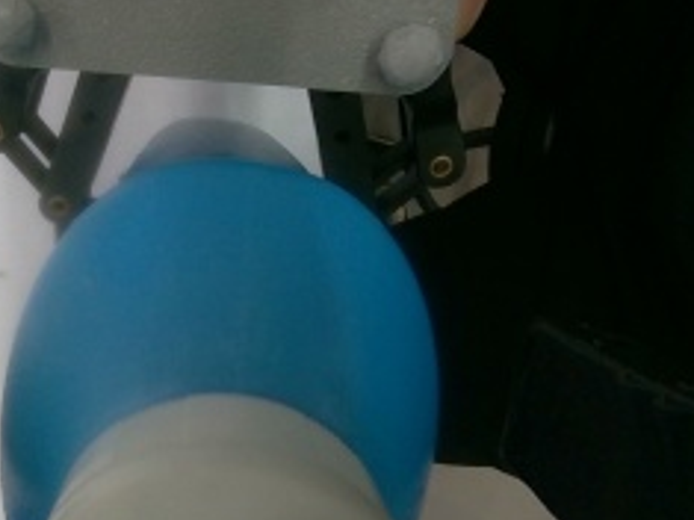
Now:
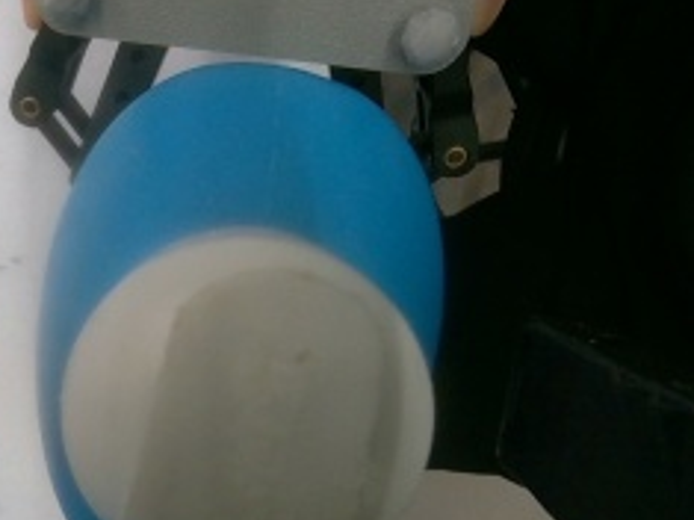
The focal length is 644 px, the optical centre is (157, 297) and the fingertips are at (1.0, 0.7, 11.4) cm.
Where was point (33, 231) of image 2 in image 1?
[15, 247]
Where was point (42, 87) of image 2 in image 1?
[4, 111]
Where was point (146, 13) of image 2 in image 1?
[98, 39]
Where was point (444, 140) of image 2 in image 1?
[429, 149]
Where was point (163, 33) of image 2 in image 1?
[120, 60]
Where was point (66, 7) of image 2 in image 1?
[8, 38]
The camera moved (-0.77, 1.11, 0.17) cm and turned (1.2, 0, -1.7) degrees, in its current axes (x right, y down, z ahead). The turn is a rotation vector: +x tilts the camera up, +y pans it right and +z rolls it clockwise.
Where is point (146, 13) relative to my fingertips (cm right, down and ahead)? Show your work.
Same point in image 1: (98, 39)
Lens distortion: small
Corrected for the turn = (98, 39) rotated by (-1.2, 0, 1.7) degrees = (106, 53)
Parallax in x = 106 − 146 = -40 px
Pixels from centre = 106 − 157 = -51 px
Depth = (focal length × move right − pixels from centre × move ahead) / parallax = (644 × (-0.77) − (-51) × 0.17) / (-40) = (-495.88 − (-8.67)) / (-40) = -487.21 / (-40) = 12.2 cm
Right of the camera = (x − centre x) × depth / focal length = (146 − 157) × 12.2 / 644 = -0.2 cm
Down from the camera = (y − centre y) × depth / focal length = (13 − 297) × 12.2 / 644 = -5.4 cm
From the fingertips = (right, down, depth) − fingertips = (-0.2, -5.4, 12.2) − (1.0, 0.7, 11.4) = (-1.2, -6.1, 0.8) cm
Between the fingers? no
